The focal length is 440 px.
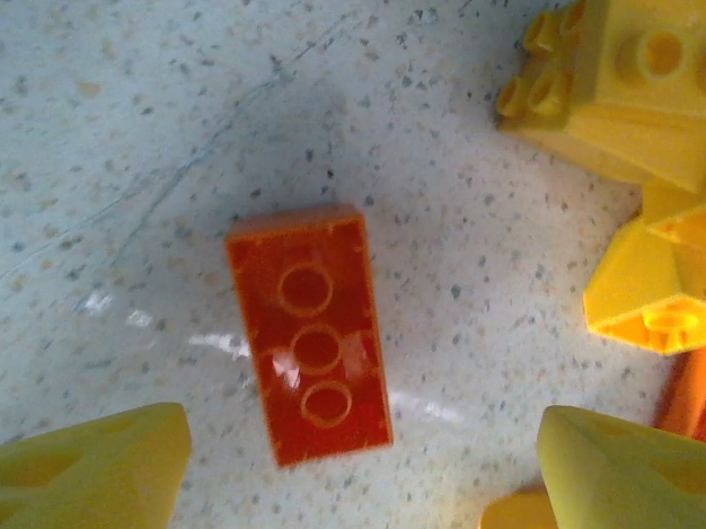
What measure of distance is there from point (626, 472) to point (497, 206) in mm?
79

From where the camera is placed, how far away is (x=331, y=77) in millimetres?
110

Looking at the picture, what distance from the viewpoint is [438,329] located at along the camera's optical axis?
13.5 cm

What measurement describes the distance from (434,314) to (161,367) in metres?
0.082

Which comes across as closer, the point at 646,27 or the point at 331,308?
the point at 646,27

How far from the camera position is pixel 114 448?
0.070 m

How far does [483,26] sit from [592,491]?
10.6 cm

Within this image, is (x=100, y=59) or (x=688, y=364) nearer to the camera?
(x=100, y=59)

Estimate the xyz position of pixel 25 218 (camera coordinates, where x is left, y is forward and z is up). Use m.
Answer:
(0.082, 0.110, 0.012)

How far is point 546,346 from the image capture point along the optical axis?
5.62 inches

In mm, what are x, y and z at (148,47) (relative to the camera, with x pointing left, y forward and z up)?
(48, 103, 51)

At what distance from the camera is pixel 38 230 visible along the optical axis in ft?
0.363

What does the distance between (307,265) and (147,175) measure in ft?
0.156

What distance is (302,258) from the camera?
0.103 metres

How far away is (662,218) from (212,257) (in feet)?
0.378

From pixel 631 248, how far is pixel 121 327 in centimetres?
14.7

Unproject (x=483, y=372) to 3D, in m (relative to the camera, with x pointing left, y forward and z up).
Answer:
(-0.042, 0.142, -0.035)

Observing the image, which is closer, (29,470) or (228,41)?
(29,470)

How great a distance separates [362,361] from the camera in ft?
0.377

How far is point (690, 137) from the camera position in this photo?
0.093 meters

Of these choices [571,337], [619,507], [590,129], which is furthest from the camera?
[571,337]

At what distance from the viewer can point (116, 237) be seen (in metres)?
0.114

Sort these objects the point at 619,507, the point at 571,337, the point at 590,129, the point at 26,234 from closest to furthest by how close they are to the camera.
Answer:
the point at 619,507, the point at 590,129, the point at 26,234, the point at 571,337
